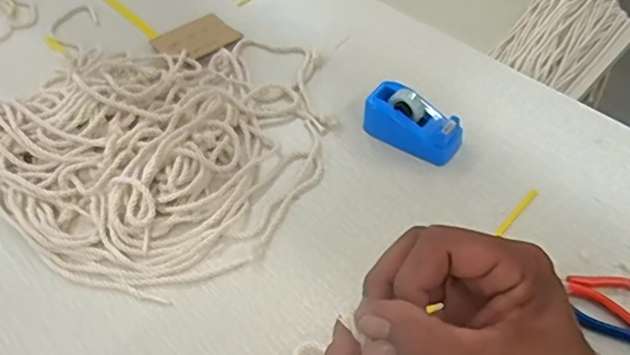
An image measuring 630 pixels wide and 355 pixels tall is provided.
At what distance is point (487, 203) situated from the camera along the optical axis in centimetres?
62.9

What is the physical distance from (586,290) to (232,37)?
578 millimetres

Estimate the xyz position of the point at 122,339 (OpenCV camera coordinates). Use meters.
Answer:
(-0.194, 0.164, 0.563)

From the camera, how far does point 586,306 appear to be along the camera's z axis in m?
0.541

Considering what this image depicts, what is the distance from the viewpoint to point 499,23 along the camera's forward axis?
4.206 ft

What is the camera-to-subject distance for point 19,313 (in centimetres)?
59.0

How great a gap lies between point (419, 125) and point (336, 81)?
6.42 inches

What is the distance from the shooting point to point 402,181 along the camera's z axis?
656mm

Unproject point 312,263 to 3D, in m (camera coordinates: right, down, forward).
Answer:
(-0.002, 0.091, 0.596)

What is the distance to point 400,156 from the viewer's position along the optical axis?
2.219 ft

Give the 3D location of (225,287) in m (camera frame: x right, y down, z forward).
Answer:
(-0.094, 0.116, 0.590)

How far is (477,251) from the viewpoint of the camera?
250 millimetres

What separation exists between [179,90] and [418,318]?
58.0cm

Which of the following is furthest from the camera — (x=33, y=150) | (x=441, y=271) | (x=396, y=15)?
(x=396, y=15)

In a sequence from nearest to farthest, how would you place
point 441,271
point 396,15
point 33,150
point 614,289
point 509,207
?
point 441,271 < point 614,289 < point 509,207 < point 33,150 < point 396,15

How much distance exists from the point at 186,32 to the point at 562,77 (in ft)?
2.325

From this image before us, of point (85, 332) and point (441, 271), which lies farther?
point (85, 332)

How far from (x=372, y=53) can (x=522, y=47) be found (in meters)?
0.415

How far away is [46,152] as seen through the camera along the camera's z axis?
685 mm

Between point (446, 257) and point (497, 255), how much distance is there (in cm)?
2.3

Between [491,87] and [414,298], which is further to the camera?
[491,87]

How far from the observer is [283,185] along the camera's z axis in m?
0.659
